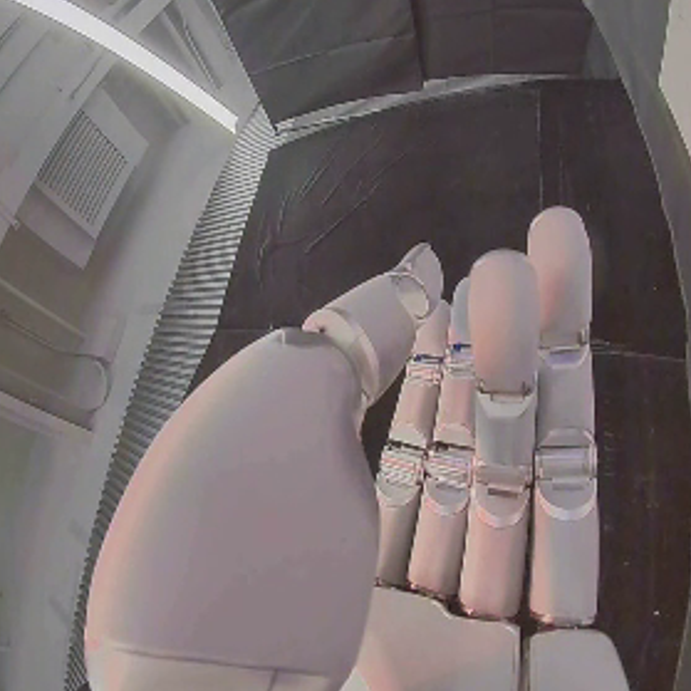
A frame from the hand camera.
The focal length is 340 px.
[request] Give the depth of point (402, 107) relative to the camera.
[reply] about 1.20 m
[request] Point (471, 204) and point (340, 209): which of them is farther from the lens?
[reply] point (340, 209)
[request] Which is closer to where the photo was taken from, point (456, 179) or point (293, 157)?
[reply] point (456, 179)
[request] Please tell me the depth of point (142, 251) as seen from the camera.
[reply] about 1.52 m
[request] Point (196, 276): less than 1.9 m from camera? Reply YES or NO.
[reply] YES
